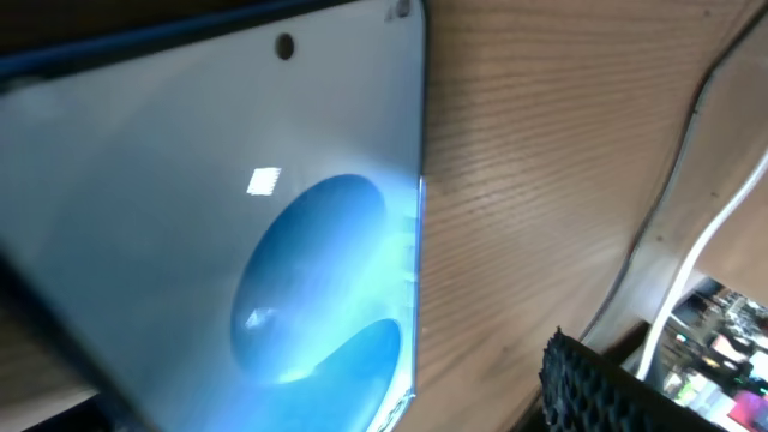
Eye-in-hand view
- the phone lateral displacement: 31 mm left
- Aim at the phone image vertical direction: up
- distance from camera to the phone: 70 mm
